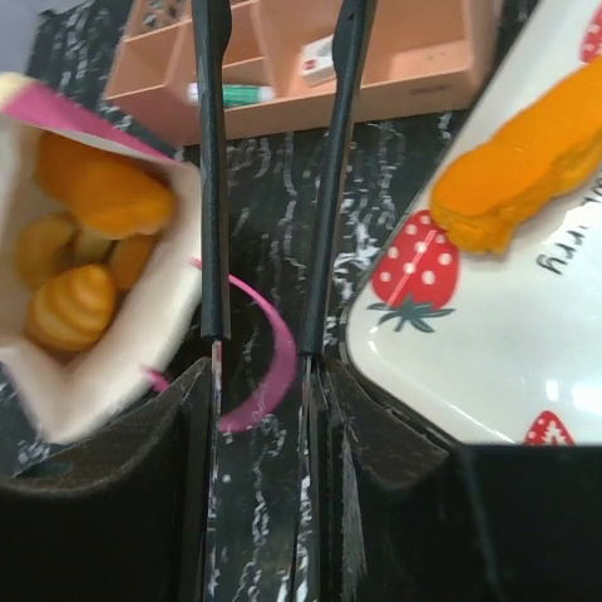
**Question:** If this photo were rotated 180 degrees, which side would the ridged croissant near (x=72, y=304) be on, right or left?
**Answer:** right

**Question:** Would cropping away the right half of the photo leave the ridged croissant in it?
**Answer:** yes

